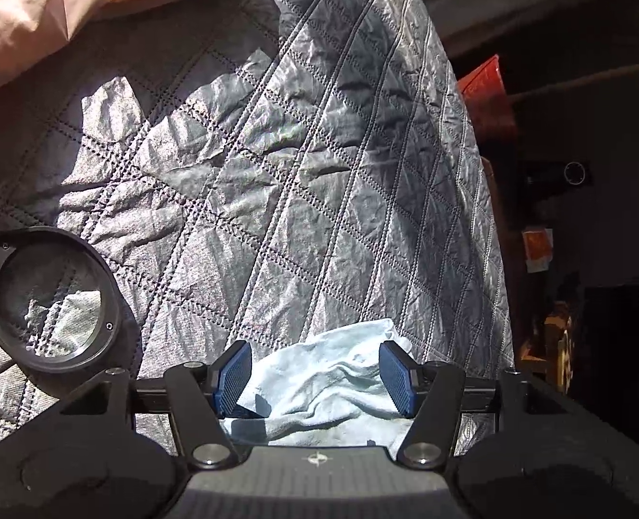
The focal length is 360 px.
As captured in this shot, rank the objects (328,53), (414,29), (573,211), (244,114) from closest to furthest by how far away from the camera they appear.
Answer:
(244,114), (328,53), (414,29), (573,211)

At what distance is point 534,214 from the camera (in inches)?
37.52

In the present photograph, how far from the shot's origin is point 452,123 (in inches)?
15.50

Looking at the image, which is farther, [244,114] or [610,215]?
[610,215]

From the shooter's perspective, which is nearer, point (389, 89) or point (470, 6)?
point (389, 89)

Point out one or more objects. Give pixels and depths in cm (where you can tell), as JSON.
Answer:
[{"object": "grey quilted cover", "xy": [270, 188], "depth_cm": 22.4}, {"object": "peach garment", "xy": [30, 1]}]

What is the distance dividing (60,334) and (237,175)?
0.443 ft

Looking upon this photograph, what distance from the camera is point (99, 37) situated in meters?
0.149

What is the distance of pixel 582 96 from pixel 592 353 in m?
0.763

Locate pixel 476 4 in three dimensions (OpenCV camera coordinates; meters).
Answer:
(0.412, -0.669, 0.695)

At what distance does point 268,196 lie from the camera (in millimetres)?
222

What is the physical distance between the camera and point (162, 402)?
0.082 m

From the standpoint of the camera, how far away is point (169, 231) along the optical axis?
179mm

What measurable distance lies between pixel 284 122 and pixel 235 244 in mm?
94

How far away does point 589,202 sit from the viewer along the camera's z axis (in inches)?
31.90

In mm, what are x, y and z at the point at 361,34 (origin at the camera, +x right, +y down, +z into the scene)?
(42, -223, 303)

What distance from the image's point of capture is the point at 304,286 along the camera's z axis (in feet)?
0.776

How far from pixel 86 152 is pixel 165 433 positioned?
15.4cm
